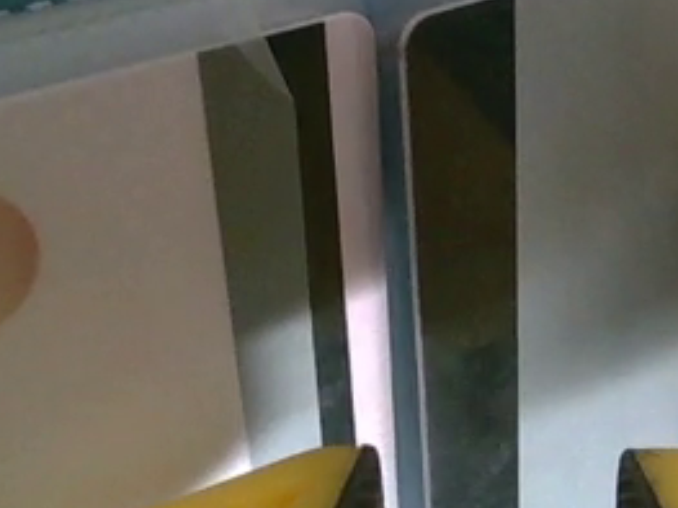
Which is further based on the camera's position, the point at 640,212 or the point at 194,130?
the point at 640,212

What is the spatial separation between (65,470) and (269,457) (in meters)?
0.021

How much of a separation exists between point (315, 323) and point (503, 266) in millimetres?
22

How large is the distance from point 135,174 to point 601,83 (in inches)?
2.01

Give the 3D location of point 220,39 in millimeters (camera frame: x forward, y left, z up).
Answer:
(85, 10, 18)

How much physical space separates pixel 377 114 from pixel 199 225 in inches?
0.78

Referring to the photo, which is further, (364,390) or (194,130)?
(364,390)

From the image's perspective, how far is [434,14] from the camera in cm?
9.0

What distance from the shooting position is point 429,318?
0.350ft

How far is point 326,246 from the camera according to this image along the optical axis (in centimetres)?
9.9

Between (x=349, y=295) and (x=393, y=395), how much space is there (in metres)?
0.015

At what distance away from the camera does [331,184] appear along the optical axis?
0.096m

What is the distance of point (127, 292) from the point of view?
0.292 ft

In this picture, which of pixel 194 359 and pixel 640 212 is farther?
pixel 640 212

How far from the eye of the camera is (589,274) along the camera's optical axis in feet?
0.389

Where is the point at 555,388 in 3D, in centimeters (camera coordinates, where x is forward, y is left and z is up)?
(12.4, -2.7, -1.6)

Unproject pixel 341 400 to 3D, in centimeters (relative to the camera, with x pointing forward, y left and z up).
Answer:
(10.8, -0.1, -1.5)

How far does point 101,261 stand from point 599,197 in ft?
0.186

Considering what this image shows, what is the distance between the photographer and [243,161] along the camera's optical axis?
0.090 meters

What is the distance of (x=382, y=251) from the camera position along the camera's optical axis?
10.3 cm

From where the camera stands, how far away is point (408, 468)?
0.385 ft
